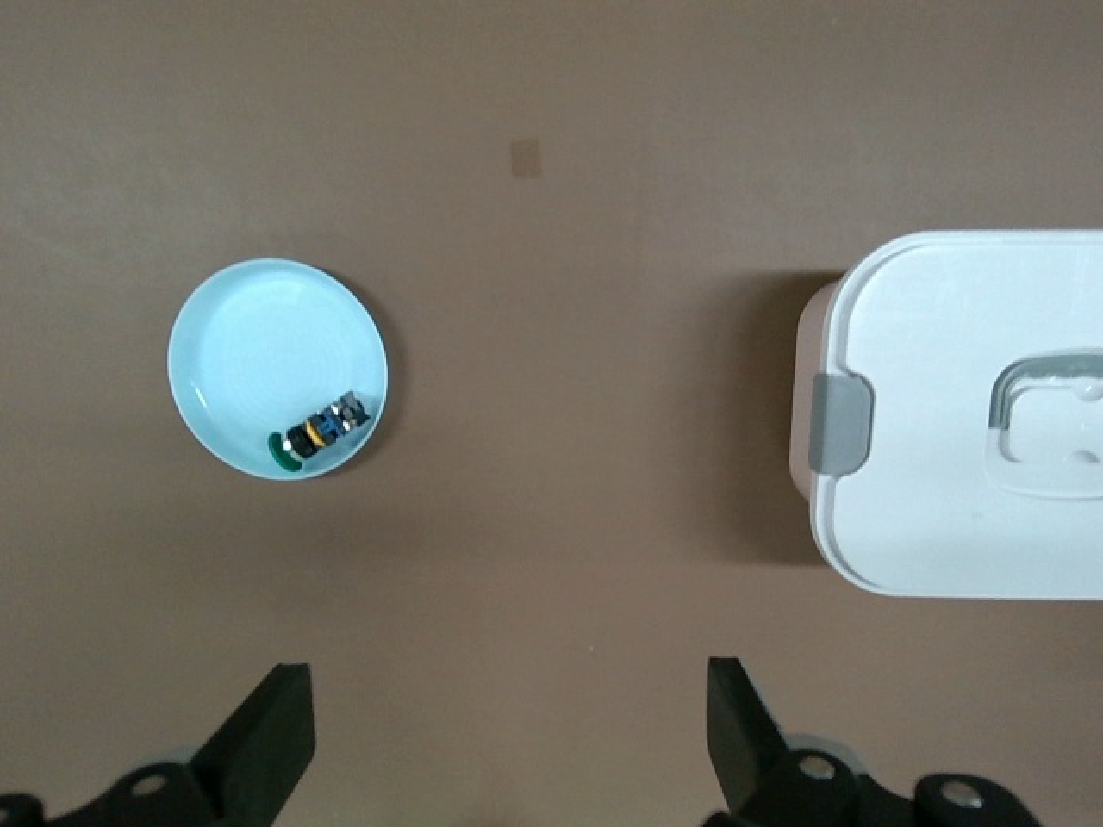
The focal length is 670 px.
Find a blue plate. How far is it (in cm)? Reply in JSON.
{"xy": [269, 340], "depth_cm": 57.0}
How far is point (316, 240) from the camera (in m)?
0.56
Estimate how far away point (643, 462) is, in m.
0.59
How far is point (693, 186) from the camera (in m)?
0.55
